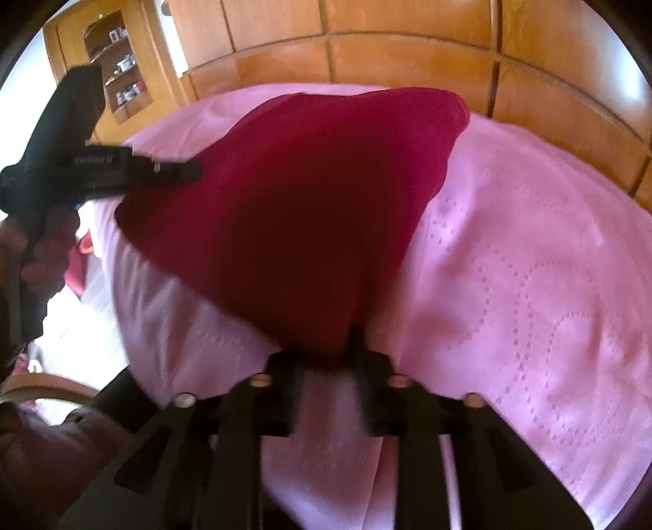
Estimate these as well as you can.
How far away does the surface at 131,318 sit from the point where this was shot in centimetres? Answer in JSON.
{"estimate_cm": 15.6}
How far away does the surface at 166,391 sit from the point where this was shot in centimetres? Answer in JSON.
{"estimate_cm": 11.9}
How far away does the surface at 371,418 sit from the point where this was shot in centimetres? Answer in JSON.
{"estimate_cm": 7.0}
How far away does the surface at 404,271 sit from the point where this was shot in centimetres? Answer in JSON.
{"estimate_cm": 14.3}
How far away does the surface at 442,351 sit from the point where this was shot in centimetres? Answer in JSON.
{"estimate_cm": 11.8}
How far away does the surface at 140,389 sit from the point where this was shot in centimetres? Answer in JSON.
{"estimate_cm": 12.1}
